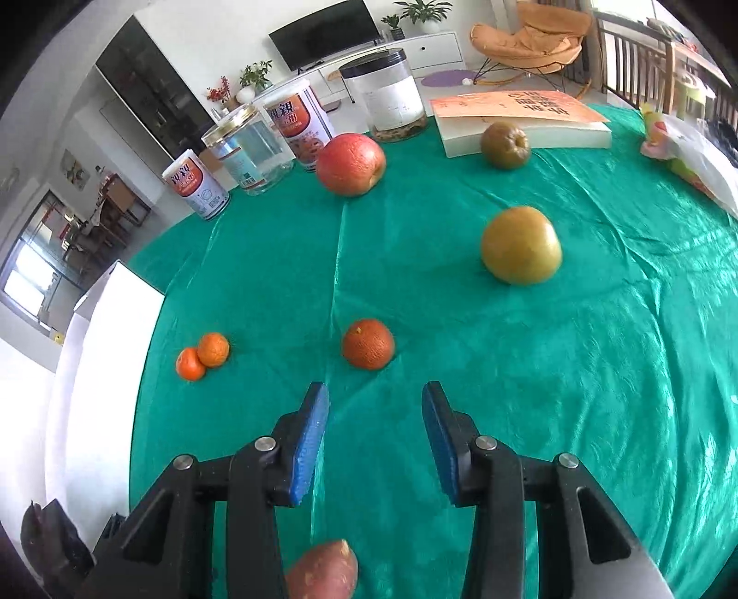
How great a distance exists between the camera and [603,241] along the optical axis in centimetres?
16.1

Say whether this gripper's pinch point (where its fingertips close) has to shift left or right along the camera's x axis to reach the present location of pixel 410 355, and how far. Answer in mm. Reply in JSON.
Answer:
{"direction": "right", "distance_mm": 23}

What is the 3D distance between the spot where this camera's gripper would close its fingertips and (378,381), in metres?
0.049

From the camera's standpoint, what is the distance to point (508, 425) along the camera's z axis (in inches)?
5.42

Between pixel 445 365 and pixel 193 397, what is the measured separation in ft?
0.766

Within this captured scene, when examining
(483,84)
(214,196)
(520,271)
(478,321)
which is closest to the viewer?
(520,271)

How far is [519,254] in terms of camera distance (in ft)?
0.478

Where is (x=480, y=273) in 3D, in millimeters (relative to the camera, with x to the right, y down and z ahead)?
(75, -30, 188)

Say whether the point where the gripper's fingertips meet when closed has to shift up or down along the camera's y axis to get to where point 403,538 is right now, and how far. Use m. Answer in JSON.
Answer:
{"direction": "down", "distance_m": 0.090}

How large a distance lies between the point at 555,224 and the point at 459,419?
0.185 meters

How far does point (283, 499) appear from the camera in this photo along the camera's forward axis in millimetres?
62

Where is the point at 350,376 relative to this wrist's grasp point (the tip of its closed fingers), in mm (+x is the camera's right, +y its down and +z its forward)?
(-16, 3, 58)

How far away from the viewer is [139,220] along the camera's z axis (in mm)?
2890

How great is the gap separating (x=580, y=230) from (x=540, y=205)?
1.62 inches

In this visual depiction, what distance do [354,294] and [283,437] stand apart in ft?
0.485

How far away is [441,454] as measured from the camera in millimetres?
81

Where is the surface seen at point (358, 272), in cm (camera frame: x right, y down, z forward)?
(-1.2, -3.6, 22.7)

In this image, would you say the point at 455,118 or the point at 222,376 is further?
the point at 455,118

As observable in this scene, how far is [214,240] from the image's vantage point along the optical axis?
1.170ft

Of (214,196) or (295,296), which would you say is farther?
(214,196)

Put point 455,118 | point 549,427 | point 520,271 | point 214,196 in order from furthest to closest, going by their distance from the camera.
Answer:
1. point 214,196
2. point 455,118
3. point 520,271
4. point 549,427

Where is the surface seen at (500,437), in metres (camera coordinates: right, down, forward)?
(0.070, 0.067, 0.136)

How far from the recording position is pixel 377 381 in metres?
0.178

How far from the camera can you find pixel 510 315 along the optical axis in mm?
167

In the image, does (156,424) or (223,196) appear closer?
(156,424)

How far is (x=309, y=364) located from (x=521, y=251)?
0.528ft

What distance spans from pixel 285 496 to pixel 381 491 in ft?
0.338
